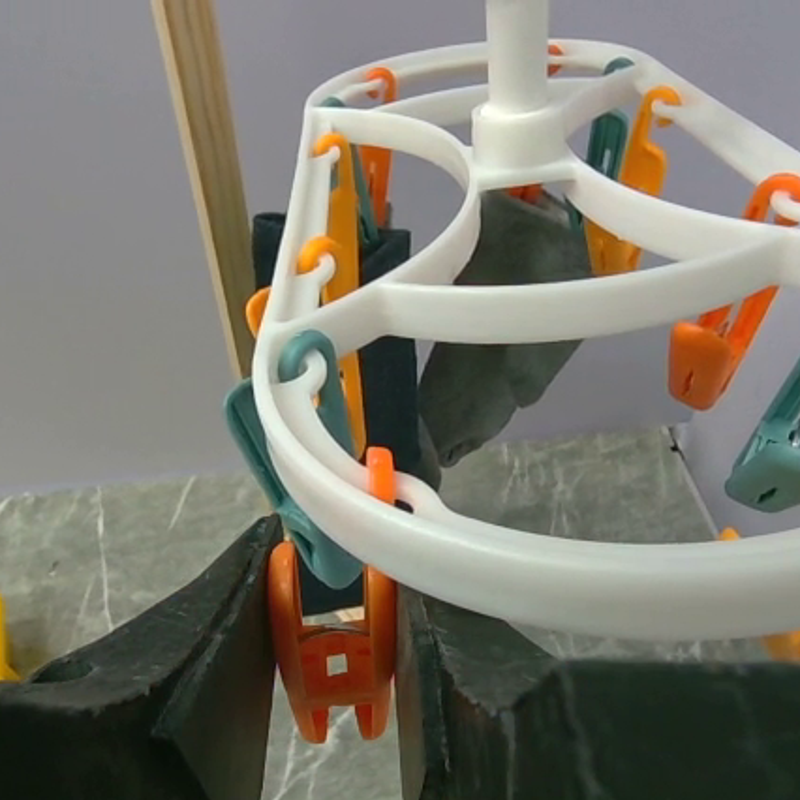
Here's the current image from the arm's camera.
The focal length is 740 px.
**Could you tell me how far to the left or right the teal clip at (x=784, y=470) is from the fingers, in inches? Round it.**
4 in right, more or less.

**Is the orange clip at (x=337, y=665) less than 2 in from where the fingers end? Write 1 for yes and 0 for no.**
1

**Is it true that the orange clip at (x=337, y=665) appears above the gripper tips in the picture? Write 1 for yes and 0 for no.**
0.

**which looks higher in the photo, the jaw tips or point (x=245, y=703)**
The jaw tips are higher in the photo.

